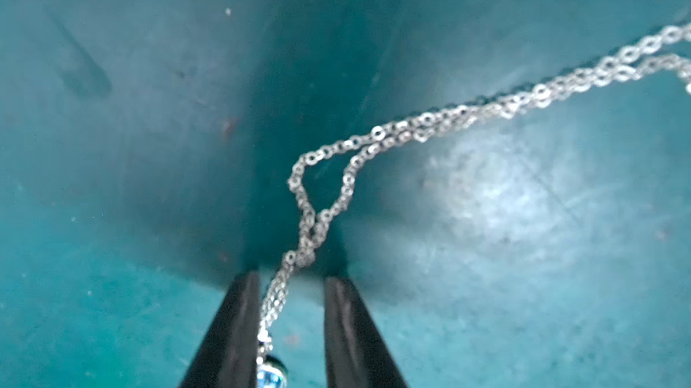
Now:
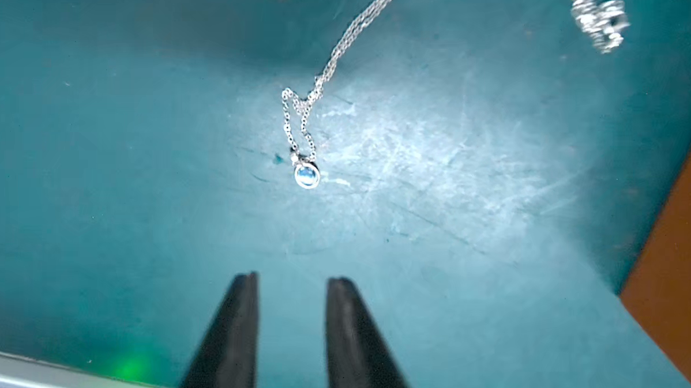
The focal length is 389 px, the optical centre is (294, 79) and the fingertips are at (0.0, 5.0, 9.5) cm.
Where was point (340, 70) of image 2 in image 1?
[326, 250]
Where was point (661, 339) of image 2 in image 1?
out of view
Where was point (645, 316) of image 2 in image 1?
out of view
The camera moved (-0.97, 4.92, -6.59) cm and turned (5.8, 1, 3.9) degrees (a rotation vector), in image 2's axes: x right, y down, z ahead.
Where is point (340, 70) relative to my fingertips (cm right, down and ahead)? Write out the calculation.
Same point in image 1: (326, 250)
Lens distortion: small
With the camera's turn undone = (326, 250) rotated by (-5.8, -1, -3.9) degrees = (334, 296)
Shift in y = 296 - 70 = 226 px
Pixels from centre = 296 - 79 = 217 px
Depth = (focal length * move down - pixels from centre * move ahead) / shift = (389 * 4.92 - 217 * (-6.59)) / 226 = (1913.88 - (-1430.03)) / 226 = 3343.91 / 226 = 14.8 cm
Right of the camera = (x - centre x) * depth / focal length = (340 - 294) * 14.8 / 389 = 1.8 cm
Down from the camera = (y - centre y) * depth / focal length = (70 - 79) * 14.8 / 389 = -0.3 cm
From the fingertips = (right, down, depth) - fingertips = (1.8, -0.3, 14.8) - (0.0, 5.0, 9.5) = (1.8, -5.3, 5.3) cm
Between the fingers? no
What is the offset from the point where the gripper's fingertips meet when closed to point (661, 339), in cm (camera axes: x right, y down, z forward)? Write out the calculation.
Same point in image 1: out of view, so can't triangulate
Depth by eye ≈ 14.8 cm
Right of the camera ≈ 14.1 cm
Down from the camera ≈ 9.3 cm
From the fingertips = (right, down, depth) - fingertips = (14.1, 9.3, 14.8) - (0.0, 5.0, 9.5) = (14.1, 4.3, 5.3) cm
Between the fingers? no
